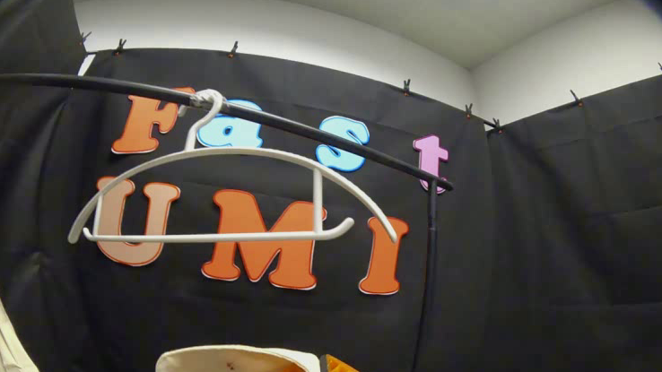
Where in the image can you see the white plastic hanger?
(227, 195)

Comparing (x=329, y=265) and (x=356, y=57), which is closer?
(x=329, y=265)

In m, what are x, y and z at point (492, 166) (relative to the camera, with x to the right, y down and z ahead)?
(0.870, -0.148, 1.376)

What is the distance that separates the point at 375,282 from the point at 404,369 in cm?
40.2

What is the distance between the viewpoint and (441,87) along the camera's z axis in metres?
2.07

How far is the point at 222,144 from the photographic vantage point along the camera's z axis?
36.46 inches

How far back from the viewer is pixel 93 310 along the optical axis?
0.62 metres

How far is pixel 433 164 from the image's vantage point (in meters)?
1.21

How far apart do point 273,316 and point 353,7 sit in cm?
244.1

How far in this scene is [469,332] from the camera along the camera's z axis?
3.379ft

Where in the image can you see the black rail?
(294, 130)

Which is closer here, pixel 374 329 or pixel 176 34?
pixel 374 329

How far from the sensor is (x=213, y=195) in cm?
86.3

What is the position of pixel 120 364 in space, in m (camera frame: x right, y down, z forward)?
(-0.701, 0.641, 0.576)

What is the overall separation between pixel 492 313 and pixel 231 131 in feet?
4.62

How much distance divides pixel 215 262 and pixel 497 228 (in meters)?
1.26

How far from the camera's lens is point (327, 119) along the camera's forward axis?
1099mm

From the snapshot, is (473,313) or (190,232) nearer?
(190,232)

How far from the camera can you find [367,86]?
1.23 meters

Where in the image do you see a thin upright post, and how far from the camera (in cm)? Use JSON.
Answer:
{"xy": [429, 289], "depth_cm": 50.0}
